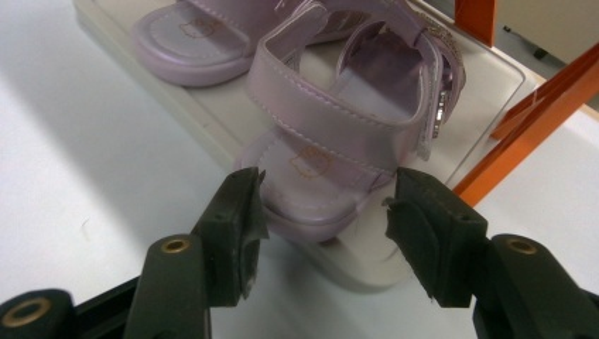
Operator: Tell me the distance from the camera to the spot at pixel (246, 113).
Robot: The depth is 6.2 inches.
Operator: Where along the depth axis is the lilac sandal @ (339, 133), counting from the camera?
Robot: Somewhere near 3.5 inches.
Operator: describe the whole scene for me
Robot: A pair of lilac sandals sits on a pale tray or shelf with orange supports at the right. Two black gripper fingers reach in from the bottom, on either side of the nearer sandal's toe. The surface underneath is white.
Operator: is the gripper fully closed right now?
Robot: No, the jaws are apart
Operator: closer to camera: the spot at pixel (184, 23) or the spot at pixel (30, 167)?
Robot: Should be the spot at pixel (30, 167).
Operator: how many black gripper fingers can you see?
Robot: Two
